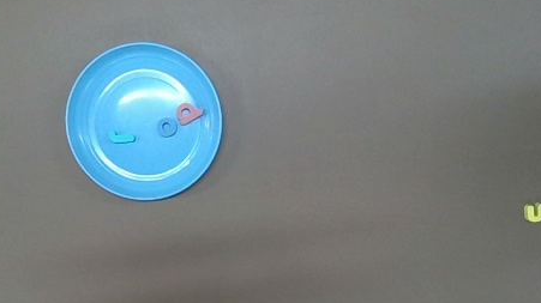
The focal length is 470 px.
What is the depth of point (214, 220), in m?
0.630
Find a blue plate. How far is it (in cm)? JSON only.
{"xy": [143, 105], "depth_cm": 60.0}
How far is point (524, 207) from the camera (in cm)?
62.8
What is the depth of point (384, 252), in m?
0.636
